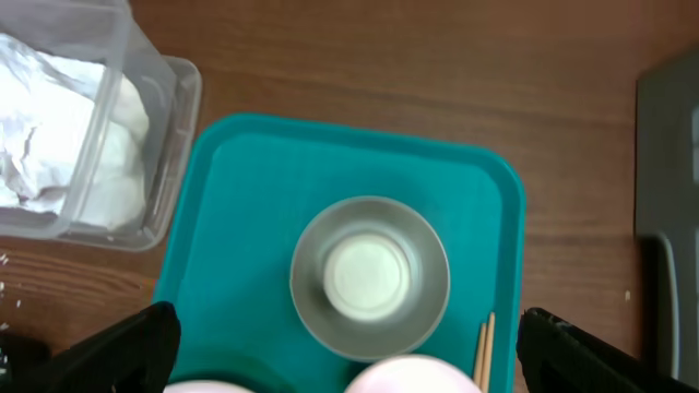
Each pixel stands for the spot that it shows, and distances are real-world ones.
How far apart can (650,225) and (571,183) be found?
69 millimetres

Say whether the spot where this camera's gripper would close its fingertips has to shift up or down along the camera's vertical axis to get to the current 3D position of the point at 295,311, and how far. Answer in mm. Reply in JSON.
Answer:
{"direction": "down", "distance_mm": 65}

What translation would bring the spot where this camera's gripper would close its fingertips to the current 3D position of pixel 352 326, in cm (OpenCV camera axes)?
(0.2, 6.4, 17.3)

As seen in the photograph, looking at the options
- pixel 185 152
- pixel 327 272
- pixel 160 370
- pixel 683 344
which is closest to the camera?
pixel 160 370

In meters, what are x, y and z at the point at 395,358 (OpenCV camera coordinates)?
(0.032, 0.115, 0.252)

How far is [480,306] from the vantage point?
30.3 centimetres

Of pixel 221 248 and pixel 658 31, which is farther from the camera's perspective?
pixel 658 31

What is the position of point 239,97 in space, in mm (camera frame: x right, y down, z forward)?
(-110, -99, 350)

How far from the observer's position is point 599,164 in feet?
1.073

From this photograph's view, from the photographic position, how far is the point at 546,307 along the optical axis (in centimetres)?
30.5

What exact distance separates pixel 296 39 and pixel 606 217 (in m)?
0.341

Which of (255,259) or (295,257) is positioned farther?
(255,259)

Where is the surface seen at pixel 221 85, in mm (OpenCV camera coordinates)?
(-130, -112, 353)

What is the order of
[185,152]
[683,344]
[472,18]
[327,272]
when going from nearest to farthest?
[327,272]
[683,344]
[185,152]
[472,18]

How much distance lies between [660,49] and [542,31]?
11.5 centimetres

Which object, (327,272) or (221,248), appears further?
(221,248)

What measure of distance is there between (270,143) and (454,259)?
200 millimetres

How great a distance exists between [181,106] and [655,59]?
0.466 metres

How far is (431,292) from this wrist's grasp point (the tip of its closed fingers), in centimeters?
18.8

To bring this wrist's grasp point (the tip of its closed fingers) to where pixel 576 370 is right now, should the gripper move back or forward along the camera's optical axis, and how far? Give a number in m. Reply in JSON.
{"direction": "back", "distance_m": 0.022}

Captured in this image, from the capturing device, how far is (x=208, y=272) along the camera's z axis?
1.037ft

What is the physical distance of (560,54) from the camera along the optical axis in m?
0.348

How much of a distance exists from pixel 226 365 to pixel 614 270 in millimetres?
347

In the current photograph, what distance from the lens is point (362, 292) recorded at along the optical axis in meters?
0.227

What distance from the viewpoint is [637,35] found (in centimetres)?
35.0

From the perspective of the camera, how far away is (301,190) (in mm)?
328

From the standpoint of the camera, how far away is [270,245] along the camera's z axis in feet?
1.048
